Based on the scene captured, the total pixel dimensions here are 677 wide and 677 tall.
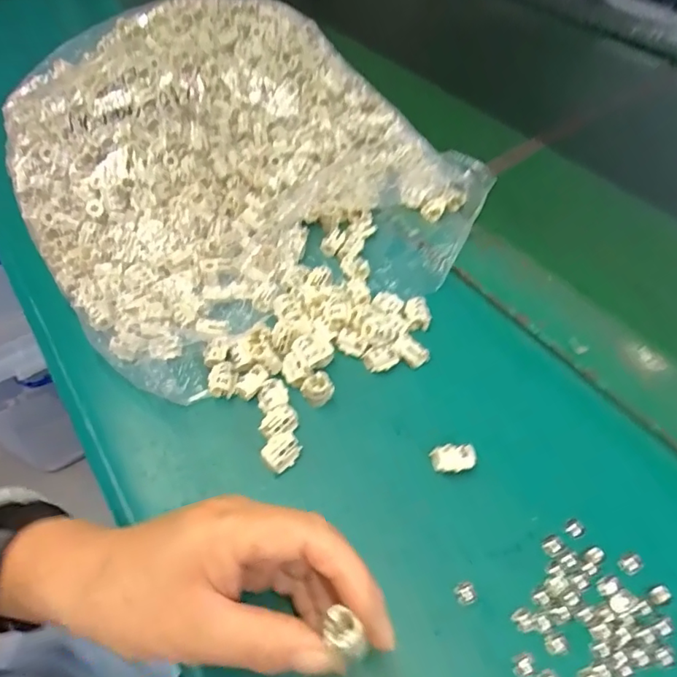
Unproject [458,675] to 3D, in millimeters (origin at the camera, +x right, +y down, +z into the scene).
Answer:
(59, 167, 269)

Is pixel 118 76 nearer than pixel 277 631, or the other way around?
pixel 277 631

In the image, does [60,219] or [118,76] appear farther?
[118,76]

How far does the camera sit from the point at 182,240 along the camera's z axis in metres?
0.418

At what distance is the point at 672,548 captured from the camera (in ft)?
1.009

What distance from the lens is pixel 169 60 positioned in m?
0.479

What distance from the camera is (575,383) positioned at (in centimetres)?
36.9

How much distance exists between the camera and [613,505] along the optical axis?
0.320 m

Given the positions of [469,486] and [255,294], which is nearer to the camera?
[469,486]

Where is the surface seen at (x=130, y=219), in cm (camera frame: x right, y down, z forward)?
(-16.8, -9.6, 41.3)

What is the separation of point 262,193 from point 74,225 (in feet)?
0.520

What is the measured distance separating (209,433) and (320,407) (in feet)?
0.248

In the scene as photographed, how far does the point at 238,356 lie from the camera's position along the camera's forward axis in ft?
1.190

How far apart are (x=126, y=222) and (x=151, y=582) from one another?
296 mm

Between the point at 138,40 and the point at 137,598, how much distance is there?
1.672 feet

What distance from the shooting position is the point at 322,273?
0.417 m

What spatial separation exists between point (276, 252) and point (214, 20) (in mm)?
275

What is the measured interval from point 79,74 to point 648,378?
559 mm

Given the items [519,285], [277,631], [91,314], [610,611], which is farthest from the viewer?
[519,285]

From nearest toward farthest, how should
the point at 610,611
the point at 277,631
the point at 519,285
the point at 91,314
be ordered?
the point at 277,631
the point at 610,611
the point at 91,314
the point at 519,285

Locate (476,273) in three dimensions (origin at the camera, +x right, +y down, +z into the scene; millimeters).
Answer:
(109, -52, 428)

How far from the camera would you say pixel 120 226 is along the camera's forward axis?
40.7cm

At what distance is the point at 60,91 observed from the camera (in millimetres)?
471
